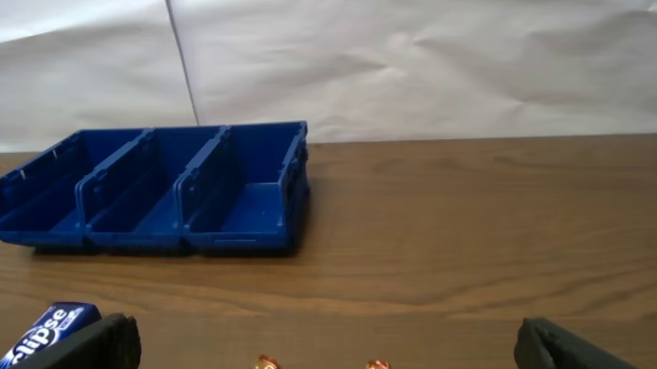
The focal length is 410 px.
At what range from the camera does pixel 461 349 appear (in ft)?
0.94

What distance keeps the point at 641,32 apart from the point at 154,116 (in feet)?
2.23

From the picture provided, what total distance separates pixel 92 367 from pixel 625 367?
3.89 inches

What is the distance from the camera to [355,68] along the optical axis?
1.837ft

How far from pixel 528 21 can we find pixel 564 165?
18.7 cm

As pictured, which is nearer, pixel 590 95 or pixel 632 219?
pixel 632 219

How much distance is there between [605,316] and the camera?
0.30 m

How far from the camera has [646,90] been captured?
54.3cm

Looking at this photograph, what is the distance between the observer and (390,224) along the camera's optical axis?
0.43m

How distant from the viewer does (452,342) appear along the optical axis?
29.2 cm

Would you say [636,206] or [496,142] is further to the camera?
[496,142]

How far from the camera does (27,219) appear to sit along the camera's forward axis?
427mm

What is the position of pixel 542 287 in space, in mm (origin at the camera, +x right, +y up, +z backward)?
(177, -86, -332)

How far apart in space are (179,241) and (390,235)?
204 mm

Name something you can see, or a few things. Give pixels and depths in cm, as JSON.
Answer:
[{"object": "blue packet", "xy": [44, 334], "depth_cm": 29.3}]

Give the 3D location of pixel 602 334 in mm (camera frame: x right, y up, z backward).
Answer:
(198, -109, -287)

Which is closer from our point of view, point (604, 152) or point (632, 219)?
point (632, 219)

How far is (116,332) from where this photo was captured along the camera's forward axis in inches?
3.41
